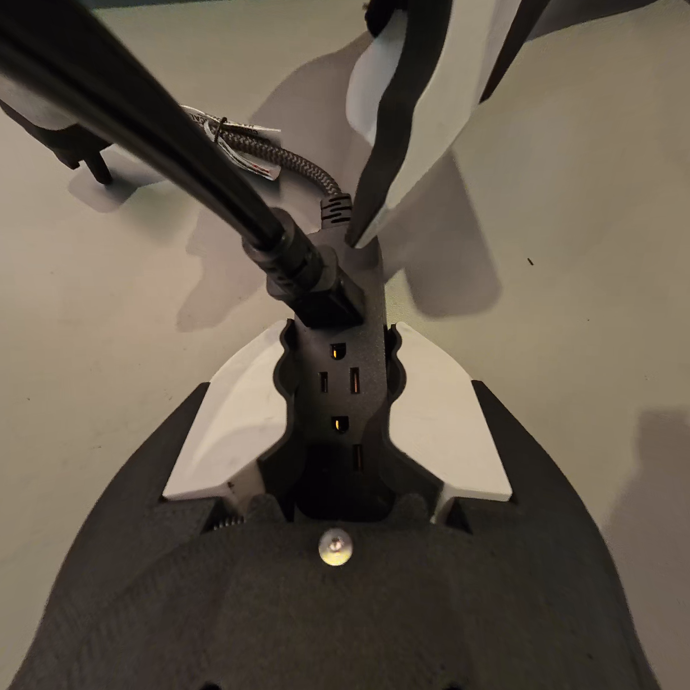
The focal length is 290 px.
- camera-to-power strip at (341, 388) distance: 11 cm
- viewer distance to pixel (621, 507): 13 cm
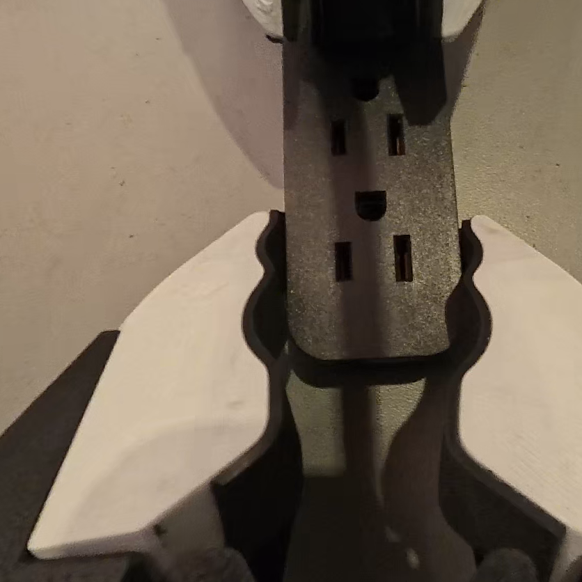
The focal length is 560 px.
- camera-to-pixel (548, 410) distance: 7 cm
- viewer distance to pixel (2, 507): 7 cm
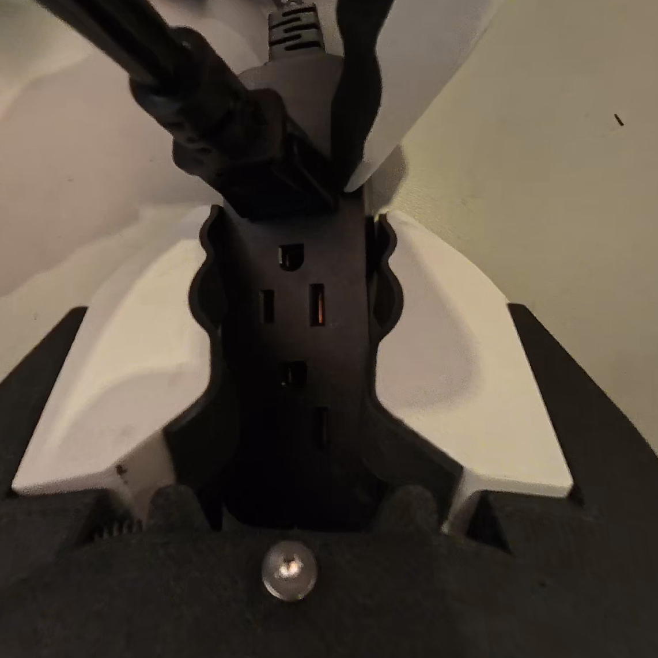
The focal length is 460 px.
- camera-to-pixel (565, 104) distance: 15 cm
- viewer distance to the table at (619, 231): 15 cm
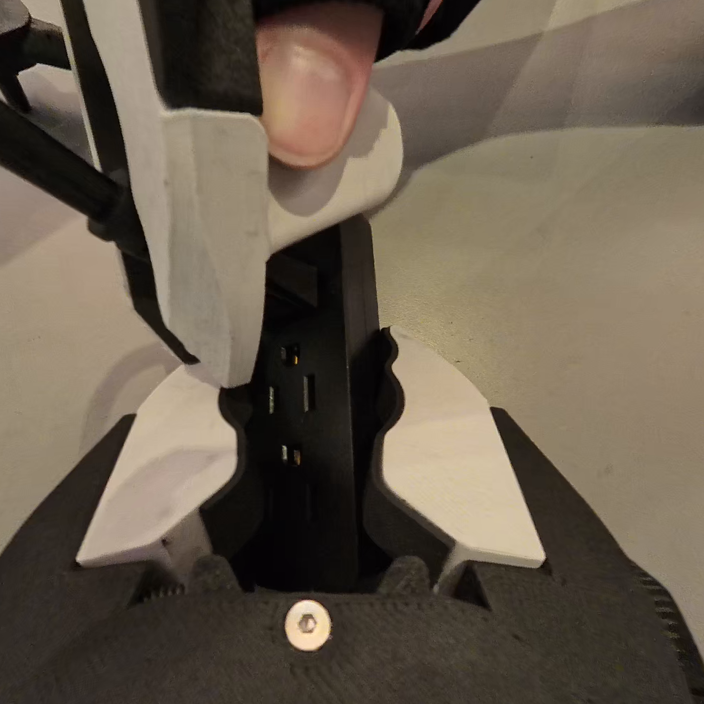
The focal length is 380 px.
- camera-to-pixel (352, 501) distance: 10 cm
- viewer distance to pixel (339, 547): 10 cm
